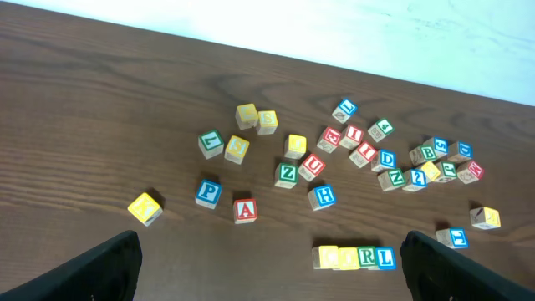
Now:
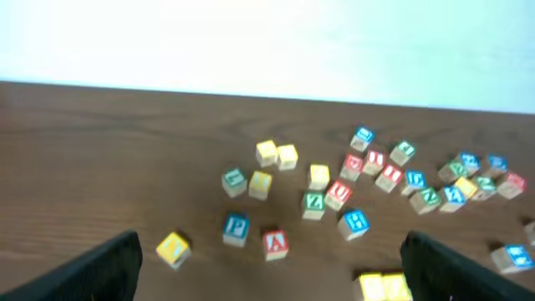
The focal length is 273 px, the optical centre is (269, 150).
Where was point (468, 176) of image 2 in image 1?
[435, 161]
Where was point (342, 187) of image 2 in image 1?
[316, 161]
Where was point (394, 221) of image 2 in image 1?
[360, 196]
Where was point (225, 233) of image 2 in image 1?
[197, 196]
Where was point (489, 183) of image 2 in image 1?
[452, 169]
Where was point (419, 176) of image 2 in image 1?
[391, 156]
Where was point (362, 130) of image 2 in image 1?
[346, 102]
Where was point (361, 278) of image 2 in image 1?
[320, 247]
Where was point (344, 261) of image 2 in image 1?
[308, 229]
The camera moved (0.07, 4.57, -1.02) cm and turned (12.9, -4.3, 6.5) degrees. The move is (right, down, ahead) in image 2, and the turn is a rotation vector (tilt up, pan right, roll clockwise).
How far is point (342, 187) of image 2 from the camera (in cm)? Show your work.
Match in image 1: (316, 161)
Lens distortion: small
Corrected for the turn = (316, 161) rotated by (-12.9, 4.3, -6.5) degrees = (344, 218)
Parallax in y = 218 - 187 = 31 px
Pixels from centre = 218 - 150 = 68 px
Depth = (focal length * move down - pixels from centre * move ahead) / parallax = (273 * 4.57 - 68 * (-1.02)) / 31 = (1247.61 - (-69.36)) / 31 = 1316.97 / 31 = 42.5 cm
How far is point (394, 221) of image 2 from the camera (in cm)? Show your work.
Match in image 1: (360, 196)
Lens distortion: small
Corrected for the turn = (360, 196) rotated by (-12.9, 4.3, -6.5) degrees = (399, 252)
Parallax in y = 252 - 221 = 31 px
Pixels from centre = 252 - 150 = 102 px
Depth = (focal length * move down - pixels from centre * move ahead) / parallax = (273 * 4.57 - 102 * (-1.02)) / 31 = (1247.61 - (-104.04)) / 31 = 1351.65 / 31 = 43.6 cm
